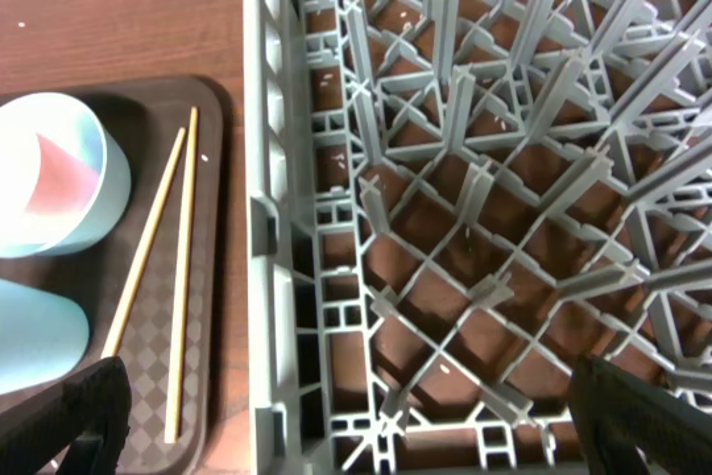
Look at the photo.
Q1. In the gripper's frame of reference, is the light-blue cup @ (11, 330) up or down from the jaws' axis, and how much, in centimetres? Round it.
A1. down by 8 centimetres

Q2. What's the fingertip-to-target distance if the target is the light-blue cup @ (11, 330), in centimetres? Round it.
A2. 24 centimetres

